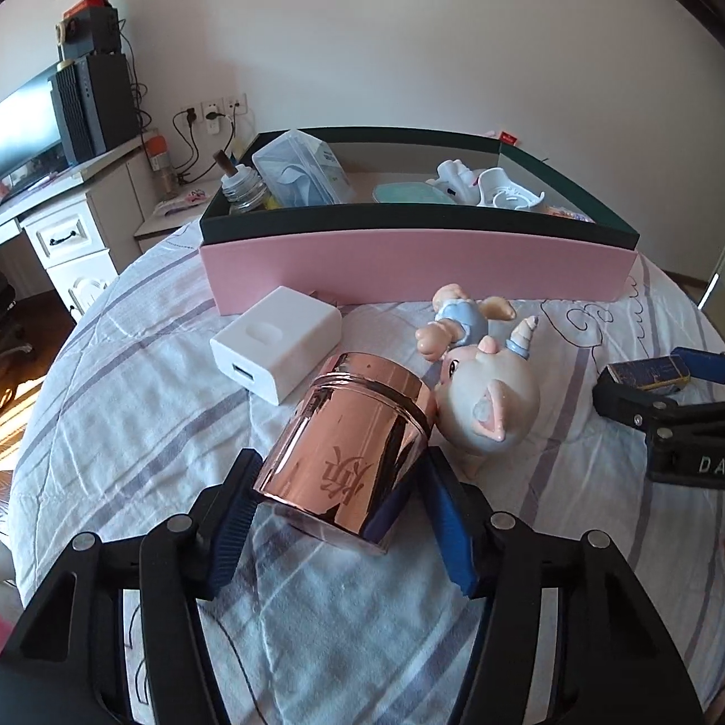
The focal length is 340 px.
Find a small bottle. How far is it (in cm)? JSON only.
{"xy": [247, 192], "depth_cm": 17.6}
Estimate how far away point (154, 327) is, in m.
0.179
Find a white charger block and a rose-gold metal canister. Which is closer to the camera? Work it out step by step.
White charger block: pixel (284, 336), depth ≈ 14.6 cm
Rose-gold metal canister: pixel (339, 462), depth ≈ 8.8 cm
Compare the depths: 8.8 < 14.6
Answer: rose-gold metal canister
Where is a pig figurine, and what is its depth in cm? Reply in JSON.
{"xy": [488, 391], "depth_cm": 9.8}
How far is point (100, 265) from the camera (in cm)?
82.7
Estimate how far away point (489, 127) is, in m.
1.041
